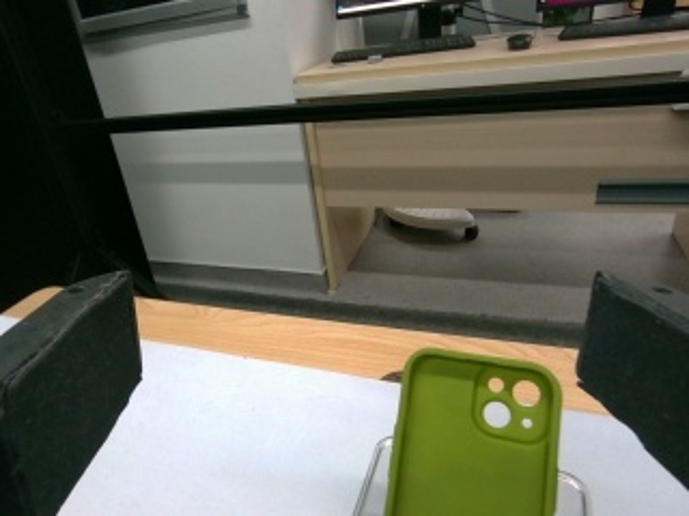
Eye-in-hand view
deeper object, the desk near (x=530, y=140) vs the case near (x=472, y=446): The desk
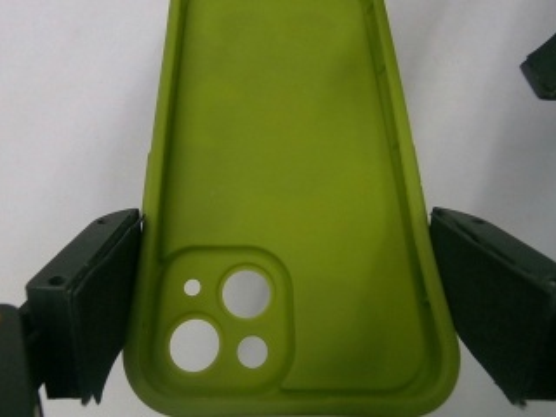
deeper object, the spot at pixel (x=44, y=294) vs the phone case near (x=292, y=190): The phone case near (x=292, y=190)
